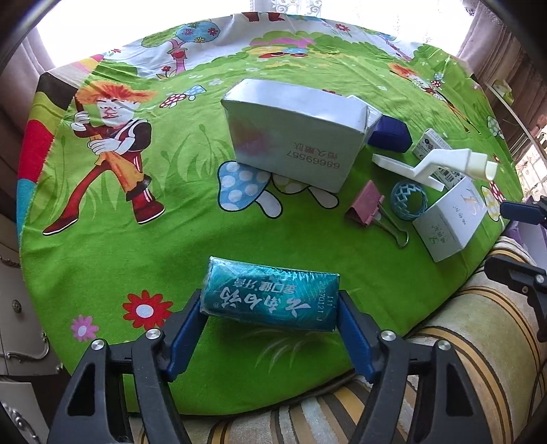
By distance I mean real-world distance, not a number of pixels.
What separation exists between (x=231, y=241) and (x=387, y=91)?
13.02 inches

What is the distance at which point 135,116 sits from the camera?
0.202m

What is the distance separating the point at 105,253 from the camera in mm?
118

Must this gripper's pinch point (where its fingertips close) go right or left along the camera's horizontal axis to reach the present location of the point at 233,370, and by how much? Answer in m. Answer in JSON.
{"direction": "left", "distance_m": 0.022}

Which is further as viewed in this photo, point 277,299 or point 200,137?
point 200,137

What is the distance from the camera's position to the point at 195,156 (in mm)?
171

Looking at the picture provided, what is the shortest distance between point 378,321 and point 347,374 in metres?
0.042

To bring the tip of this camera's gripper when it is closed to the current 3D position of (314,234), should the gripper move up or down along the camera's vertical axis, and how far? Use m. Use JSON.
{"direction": "up", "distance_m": 0.036}

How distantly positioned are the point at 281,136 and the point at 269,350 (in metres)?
0.132

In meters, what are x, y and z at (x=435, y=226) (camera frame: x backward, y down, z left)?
(-0.125, -0.008, -0.126)

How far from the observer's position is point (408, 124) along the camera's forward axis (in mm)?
204

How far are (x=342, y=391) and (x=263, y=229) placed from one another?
0.410 ft

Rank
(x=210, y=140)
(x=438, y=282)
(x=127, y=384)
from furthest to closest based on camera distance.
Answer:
1. (x=210, y=140)
2. (x=438, y=282)
3. (x=127, y=384)

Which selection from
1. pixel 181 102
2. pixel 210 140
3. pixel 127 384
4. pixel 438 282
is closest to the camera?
pixel 127 384

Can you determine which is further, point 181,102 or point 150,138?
point 181,102

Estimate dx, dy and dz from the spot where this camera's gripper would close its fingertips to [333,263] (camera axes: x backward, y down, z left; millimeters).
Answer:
(-6, -17, -43)

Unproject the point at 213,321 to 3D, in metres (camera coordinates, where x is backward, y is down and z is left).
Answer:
(-0.122, 0.054, 0.036)

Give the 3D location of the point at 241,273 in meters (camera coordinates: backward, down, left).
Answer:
(-0.104, 0.019, 0.014)

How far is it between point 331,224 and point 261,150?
0.073m

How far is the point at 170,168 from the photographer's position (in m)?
0.166

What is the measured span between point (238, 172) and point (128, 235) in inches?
4.00

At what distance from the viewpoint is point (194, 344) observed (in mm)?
86

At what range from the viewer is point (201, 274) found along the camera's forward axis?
0.132 m

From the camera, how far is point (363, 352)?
6.9 cm

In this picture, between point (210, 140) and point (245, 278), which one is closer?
point (245, 278)

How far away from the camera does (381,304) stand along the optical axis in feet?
0.414

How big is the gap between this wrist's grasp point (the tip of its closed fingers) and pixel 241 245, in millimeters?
35
